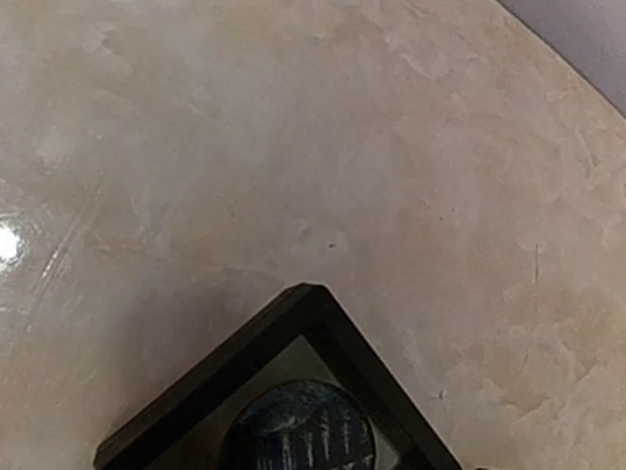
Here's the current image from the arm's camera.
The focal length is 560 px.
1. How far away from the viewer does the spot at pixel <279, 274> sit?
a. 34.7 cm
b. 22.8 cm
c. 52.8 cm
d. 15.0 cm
d
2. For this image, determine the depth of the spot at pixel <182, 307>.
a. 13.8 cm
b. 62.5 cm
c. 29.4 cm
a
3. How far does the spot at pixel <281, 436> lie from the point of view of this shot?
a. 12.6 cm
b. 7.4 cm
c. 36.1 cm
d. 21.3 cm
a
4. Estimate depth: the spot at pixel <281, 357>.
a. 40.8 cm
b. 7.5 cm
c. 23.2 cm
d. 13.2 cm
d
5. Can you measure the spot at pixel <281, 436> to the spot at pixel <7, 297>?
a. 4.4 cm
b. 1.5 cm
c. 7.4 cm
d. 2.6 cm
c
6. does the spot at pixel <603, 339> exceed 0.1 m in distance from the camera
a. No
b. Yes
b
